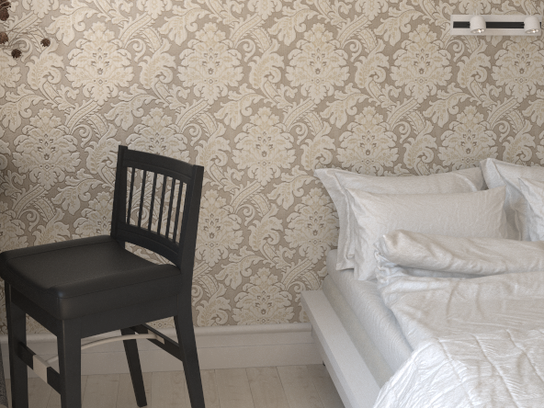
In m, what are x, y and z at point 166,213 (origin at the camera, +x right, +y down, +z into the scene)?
(-0.37, 0.03, 2.83)

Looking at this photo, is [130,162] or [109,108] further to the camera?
[109,108]

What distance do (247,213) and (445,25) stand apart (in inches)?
37.8

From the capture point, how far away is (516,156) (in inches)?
117

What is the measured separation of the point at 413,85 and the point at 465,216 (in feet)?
1.71

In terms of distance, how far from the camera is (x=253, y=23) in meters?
2.73

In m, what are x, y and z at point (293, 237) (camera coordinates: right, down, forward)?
(0.08, 0.12, 2.91)

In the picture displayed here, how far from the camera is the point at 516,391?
161 centimetres

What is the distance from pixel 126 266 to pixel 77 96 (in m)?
0.74

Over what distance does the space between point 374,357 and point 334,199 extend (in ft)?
2.39

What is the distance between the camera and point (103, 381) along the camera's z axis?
286 centimetres

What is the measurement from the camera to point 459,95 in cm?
288

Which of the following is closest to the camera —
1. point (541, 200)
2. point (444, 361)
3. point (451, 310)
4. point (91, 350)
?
point (444, 361)

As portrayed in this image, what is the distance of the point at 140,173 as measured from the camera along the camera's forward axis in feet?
9.15

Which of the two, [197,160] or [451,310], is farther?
[197,160]

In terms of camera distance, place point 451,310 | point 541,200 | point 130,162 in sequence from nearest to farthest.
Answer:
point 451,310
point 130,162
point 541,200

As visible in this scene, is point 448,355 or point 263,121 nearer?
point 448,355

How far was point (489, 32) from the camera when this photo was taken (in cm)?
282

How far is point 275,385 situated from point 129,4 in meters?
1.39

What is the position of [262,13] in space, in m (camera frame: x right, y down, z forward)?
(-0.03, -0.65, 2.72)

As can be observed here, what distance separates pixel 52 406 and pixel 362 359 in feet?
3.41

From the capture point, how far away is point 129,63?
270 centimetres

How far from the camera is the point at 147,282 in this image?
2122mm
